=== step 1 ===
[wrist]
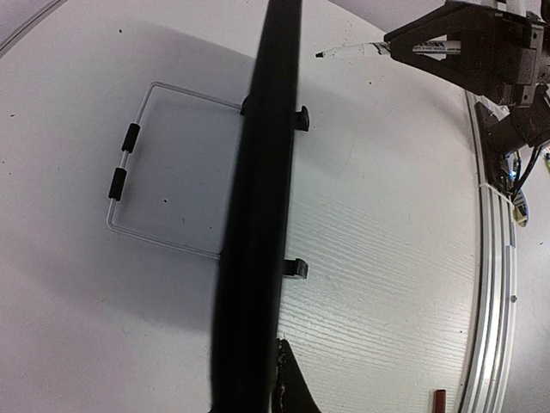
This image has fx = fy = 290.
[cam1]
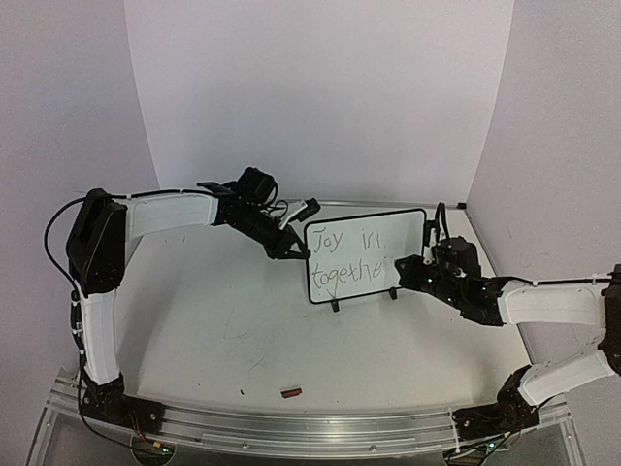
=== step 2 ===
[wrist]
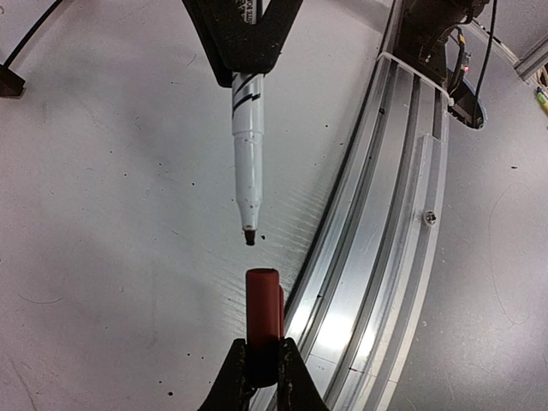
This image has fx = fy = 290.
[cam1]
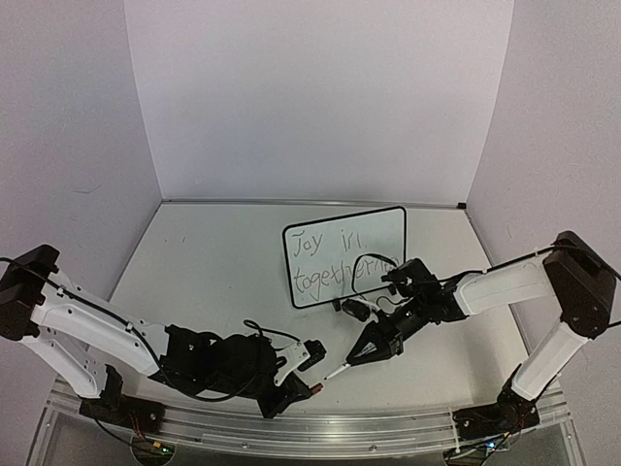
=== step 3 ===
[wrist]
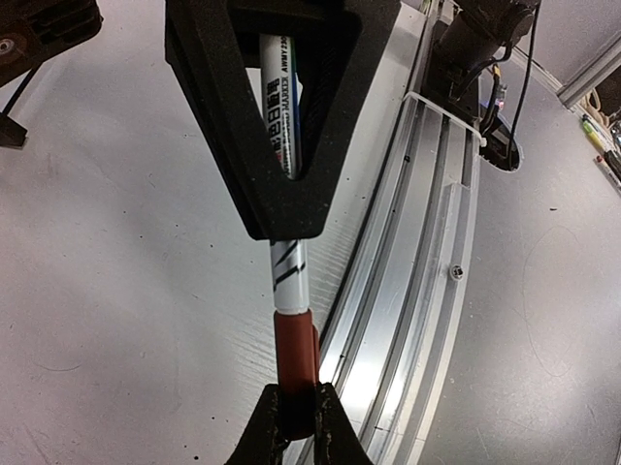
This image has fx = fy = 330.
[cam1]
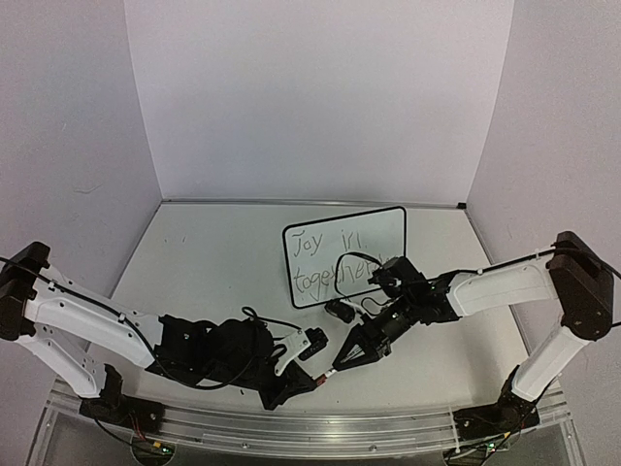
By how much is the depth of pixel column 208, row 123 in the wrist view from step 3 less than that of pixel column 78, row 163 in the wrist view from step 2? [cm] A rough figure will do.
9
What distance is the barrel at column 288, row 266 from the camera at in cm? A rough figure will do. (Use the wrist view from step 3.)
9
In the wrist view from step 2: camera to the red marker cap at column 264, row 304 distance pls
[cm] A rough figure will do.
9
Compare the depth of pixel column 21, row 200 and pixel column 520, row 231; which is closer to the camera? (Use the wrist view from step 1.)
pixel column 21, row 200
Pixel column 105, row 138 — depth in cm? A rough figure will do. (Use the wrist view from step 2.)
18
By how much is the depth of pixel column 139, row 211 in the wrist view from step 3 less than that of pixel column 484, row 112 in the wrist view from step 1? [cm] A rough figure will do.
25
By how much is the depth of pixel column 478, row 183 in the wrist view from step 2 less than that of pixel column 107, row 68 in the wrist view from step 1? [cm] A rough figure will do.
4
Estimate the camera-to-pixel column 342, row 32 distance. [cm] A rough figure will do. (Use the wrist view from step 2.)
28
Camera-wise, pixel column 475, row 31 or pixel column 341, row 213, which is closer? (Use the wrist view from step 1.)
pixel column 475, row 31
